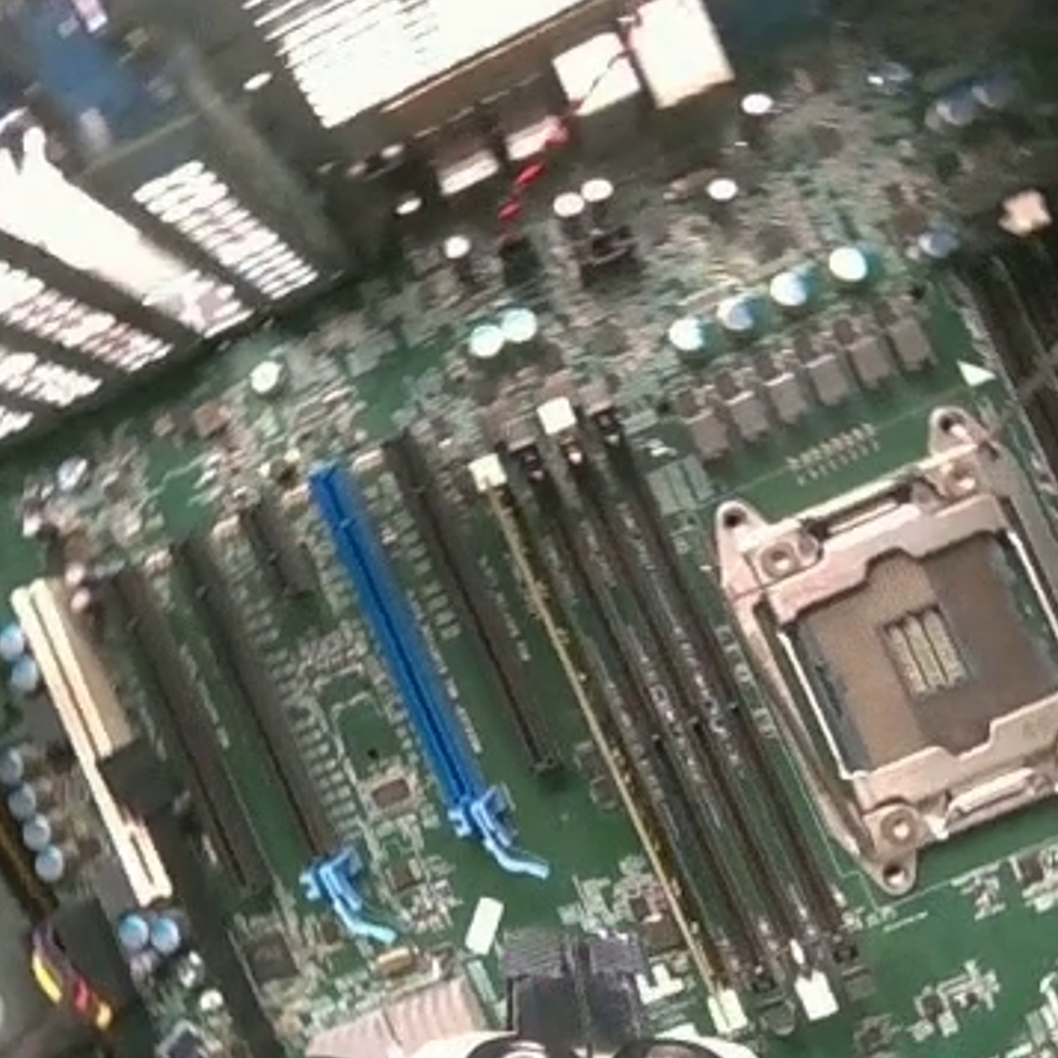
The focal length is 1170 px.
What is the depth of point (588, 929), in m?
0.292
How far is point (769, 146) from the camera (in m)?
0.285
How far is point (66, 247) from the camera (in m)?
0.217
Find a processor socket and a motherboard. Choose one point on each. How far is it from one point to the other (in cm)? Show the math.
Processor socket: pixel (923, 638), depth ≈ 28.0 cm
Motherboard: pixel (766, 567), depth ≈ 27.9 cm
Gap in the image plane ≈ 4.2 cm
Depth gap = 28.0 - 27.9 = 0.1 cm
Total distance = √(gap in the image plane² + depth gap²) = √(4.2² + 0.1²) = 4.2 cm
